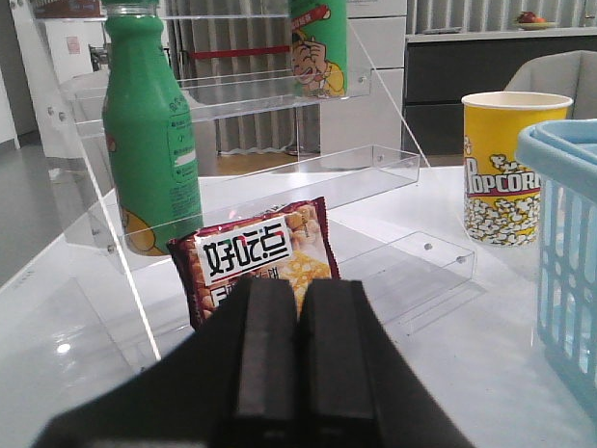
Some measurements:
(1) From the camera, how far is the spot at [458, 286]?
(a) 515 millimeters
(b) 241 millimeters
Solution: a
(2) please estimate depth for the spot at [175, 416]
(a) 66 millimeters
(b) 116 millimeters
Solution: a
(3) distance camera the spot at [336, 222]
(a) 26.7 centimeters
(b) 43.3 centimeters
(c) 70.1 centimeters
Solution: c
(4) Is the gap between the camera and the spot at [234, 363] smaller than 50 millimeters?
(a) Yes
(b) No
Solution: b
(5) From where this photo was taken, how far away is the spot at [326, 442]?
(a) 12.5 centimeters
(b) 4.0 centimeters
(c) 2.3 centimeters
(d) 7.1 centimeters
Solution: d
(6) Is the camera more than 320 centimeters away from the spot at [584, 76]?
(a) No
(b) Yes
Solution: a
